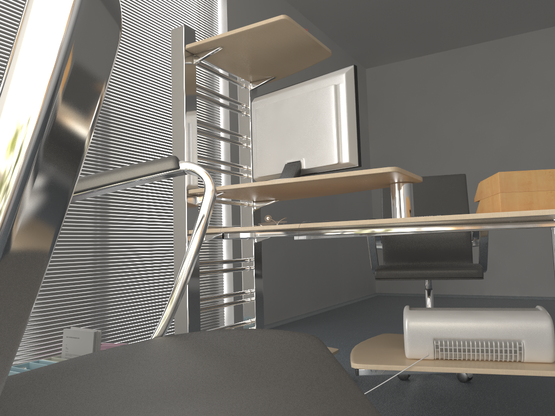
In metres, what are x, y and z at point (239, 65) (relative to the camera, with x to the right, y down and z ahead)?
(-0.17, -0.63, 2.12)

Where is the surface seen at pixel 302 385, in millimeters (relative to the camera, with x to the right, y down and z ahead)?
(20, 141, 382)

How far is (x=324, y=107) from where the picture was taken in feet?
5.80

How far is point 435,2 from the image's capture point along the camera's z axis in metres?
4.70

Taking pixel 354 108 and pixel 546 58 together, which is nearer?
pixel 354 108

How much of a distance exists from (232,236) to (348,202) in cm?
392

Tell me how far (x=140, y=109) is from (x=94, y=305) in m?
1.20

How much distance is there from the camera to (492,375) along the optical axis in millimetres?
2346

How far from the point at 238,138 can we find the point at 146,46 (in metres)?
0.99

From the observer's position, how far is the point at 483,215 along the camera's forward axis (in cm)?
133

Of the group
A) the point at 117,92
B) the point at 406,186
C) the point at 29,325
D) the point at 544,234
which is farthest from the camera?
the point at 544,234

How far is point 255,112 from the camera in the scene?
6.63 ft

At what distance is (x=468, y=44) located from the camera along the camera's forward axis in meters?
5.71

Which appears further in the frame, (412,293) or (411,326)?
(412,293)

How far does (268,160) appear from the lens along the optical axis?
6.42 feet

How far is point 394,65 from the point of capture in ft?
20.4

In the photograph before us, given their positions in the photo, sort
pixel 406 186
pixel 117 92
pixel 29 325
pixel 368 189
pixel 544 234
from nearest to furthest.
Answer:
1. pixel 406 186
2. pixel 368 189
3. pixel 29 325
4. pixel 117 92
5. pixel 544 234

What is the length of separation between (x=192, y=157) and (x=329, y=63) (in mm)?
3825

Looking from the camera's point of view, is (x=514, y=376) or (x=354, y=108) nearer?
(x=354, y=108)

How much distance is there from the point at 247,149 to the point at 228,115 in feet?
4.64

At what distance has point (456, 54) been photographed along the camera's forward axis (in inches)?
229

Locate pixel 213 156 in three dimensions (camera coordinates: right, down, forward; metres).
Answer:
(-0.48, -0.38, 3.56)

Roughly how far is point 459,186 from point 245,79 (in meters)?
1.38
